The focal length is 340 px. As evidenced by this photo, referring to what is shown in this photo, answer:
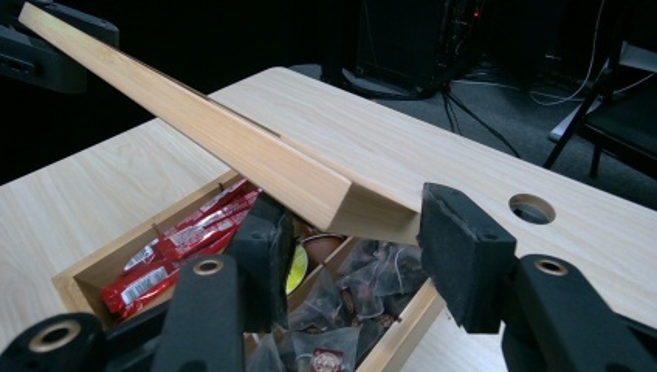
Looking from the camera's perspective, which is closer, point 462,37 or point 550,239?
point 550,239

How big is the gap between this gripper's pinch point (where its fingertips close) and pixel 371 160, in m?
0.362

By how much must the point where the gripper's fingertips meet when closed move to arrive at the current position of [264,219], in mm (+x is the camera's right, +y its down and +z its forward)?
(-23, 1, -35)

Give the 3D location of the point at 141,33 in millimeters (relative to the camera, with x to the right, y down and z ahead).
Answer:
(-593, -485, 1065)

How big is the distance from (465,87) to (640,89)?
97.7 centimetres

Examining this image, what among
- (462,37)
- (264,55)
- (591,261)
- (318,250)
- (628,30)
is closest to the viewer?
(318,250)

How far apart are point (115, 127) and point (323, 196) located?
1.215m

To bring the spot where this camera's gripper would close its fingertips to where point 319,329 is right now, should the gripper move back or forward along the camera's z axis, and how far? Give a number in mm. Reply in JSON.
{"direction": "forward", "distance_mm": 132}

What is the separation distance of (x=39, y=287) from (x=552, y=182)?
0.593 metres

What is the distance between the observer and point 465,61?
1.888 metres

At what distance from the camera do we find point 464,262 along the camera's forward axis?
0.236 feet

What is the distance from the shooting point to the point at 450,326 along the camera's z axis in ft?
0.968

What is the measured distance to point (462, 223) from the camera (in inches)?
2.90

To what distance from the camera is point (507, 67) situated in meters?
1.741

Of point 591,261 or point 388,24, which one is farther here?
point 388,24

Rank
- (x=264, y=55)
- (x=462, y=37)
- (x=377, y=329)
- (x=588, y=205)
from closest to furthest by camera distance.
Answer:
(x=377, y=329), (x=588, y=205), (x=264, y=55), (x=462, y=37)

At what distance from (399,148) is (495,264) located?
1.409 ft

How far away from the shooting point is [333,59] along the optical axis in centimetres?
171.3

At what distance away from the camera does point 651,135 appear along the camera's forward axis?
832 mm

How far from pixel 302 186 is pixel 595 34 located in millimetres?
2137

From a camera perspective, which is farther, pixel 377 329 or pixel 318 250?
pixel 318 250

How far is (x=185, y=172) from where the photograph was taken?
461 millimetres

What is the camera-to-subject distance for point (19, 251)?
37.2cm

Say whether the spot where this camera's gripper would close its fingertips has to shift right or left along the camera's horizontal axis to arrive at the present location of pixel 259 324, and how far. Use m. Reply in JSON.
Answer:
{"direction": "left", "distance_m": 0.024}

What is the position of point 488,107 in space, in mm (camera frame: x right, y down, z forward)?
(841, -407, 1752)

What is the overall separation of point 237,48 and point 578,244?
4.543ft

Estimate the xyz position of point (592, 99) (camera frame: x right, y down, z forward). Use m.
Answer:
(0.745, -0.241, 0.939)
